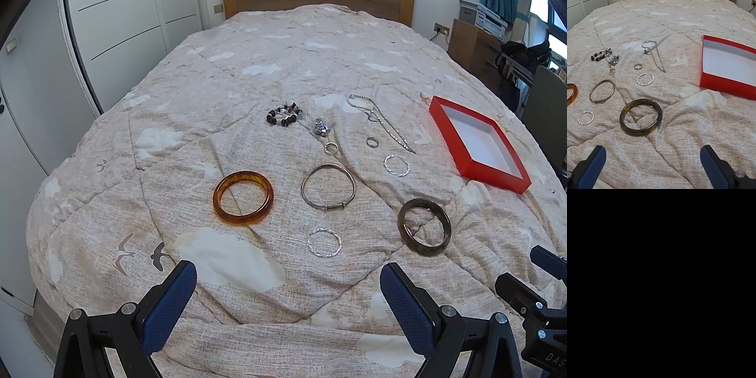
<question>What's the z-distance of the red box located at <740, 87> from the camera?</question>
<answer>24.0 cm</answer>
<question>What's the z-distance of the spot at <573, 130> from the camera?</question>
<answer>22.0 cm</answer>
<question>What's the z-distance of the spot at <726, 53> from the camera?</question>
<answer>38.0 cm</answer>
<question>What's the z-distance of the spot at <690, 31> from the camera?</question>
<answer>50.7 cm</answer>
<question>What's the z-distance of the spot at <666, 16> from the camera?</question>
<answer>68.5 cm</answer>
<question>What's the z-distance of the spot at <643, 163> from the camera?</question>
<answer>17.4 cm</answer>
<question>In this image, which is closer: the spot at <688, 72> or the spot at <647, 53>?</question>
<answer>The spot at <688, 72></answer>
